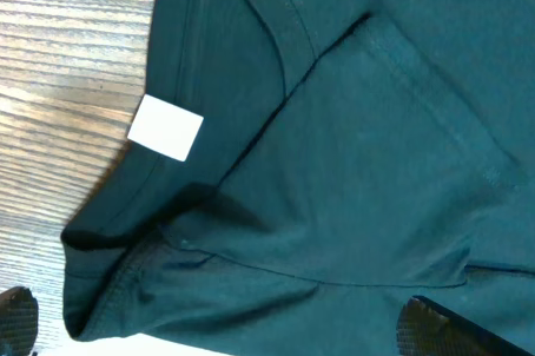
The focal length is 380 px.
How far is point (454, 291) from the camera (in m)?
0.261
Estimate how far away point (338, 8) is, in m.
0.206
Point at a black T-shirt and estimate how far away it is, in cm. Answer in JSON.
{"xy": [382, 183], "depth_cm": 23.5}
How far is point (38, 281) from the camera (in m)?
0.237
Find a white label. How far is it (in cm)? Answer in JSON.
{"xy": [165, 125], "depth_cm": 21.2}
